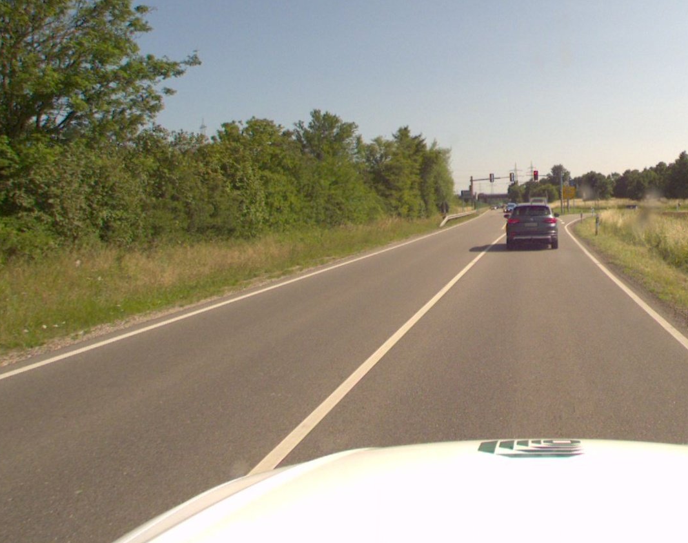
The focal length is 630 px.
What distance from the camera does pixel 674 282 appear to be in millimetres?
10733

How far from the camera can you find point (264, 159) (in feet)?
76.1

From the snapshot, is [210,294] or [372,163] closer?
[210,294]

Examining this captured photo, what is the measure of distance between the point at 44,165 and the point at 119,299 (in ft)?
14.9

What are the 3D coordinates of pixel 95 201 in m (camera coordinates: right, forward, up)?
(-5.01, 15.37, 1.57)

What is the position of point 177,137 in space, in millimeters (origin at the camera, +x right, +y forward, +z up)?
(-4987, 21962, 4316)

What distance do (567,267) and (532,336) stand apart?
778 centimetres

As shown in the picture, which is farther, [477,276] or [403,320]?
[477,276]

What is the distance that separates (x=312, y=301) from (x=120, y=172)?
7200mm

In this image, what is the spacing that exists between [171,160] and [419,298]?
10808mm

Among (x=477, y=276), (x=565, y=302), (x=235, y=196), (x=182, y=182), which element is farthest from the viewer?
(x=235, y=196)

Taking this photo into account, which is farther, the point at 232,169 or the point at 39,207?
the point at 232,169

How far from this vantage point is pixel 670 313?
788 cm

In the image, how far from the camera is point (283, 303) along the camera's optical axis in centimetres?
1080

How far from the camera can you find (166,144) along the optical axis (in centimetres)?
1939

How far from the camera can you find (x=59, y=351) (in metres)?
8.01

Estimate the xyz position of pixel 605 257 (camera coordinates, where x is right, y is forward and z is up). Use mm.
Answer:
(7348, 16570, 298)

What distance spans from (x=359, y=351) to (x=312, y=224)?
2038 cm

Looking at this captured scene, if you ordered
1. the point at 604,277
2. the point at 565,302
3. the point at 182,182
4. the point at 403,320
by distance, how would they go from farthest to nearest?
the point at 182,182, the point at 604,277, the point at 565,302, the point at 403,320

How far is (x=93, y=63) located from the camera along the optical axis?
14.7 m

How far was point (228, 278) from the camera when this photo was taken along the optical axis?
14798 millimetres

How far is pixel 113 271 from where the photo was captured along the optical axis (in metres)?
14.2

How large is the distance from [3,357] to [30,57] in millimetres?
8026
